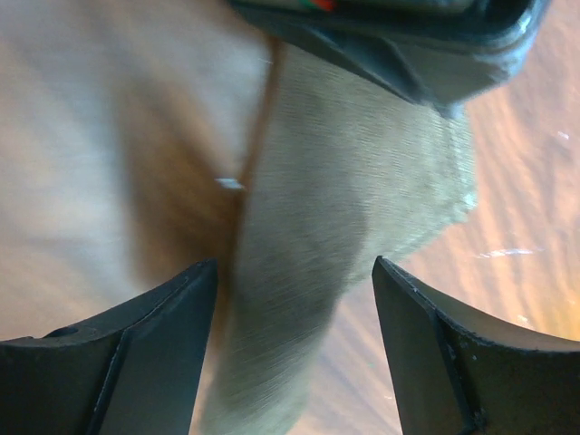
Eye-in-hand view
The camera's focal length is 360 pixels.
Pixel (280, 405) has a depth from the camera of 0.204 m.
The distance from the camera to pixel (383, 222) is 0.172 m.
The Euclidean distance from pixel (383, 222) to pixel (102, 420) measures 0.137 m.
